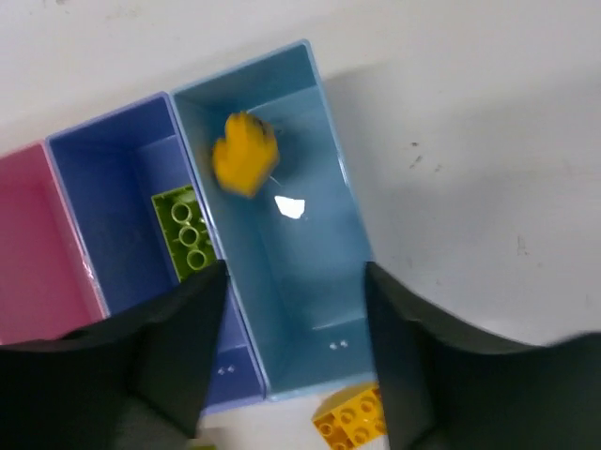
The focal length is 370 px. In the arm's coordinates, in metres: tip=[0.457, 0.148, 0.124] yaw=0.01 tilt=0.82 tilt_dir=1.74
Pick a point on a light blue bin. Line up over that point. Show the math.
Light blue bin: at (300, 273)
Where the gripper would land: (325, 240)
Gap right in the picture ≈ -0.016 m
Gap up in the picture ≈ -0.023 m
Picture right, in the arm's axes = (cos(yaw), sin(yaw)) = (cos(0.01), sin(0.01)) = (1.000, 0.010)
Picture up, in the arm's axes = (-sin(yaw), cos(yaw)) = (-0.010, 1.000)
Move = gap right * picture right + gap up * picture up = -0.016 * (1.000, 0.010) + (-0.023) * (-0.010, 1.000) = (-0.016, -0.023) m
Target = tip + move = (0.457, 0.148) + (-0.016, -0.023) = (0.441, 0.125) m
Distance to move = sqrt((-0.016)^2 + (-0.023)^2) = 0.028 m
Lined up already (within 0.02 m)? 0.028 >= 0.02, so no
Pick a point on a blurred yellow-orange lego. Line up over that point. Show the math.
Blurred yellow-orange lego: at (244, 155)
Where the gripper would land: (325, 240)
Gap right in the picture ≈ -0.033 m
Gap up in the picture ≈ 0.050 m
Picture right, in the arm's axes = (cos(yaw), sin(yaw)) = (cos(0.01), sin(0.01)) = (1.000, 0.010)
Picture up, in the arm's axes = (-sin(yaw), cos(yaw)) = (-0.010, 1.000)
Move = gap right * picture right + gap up * picture up = -0.033 * (1.000, 0.010) + 0.050 * (-0.010, 1.000) = (-0.034, 0.050) m
Target = tip + move = (0.457, 0.148) + (-0.034, 0.050) = (0.423, 0.198) m
Distance to move = sqrt((-0.034)^2 + 0.050^2) = 0.060 m
Lined up already (within 0.02 m)? 0.060 >= 0.02, so no
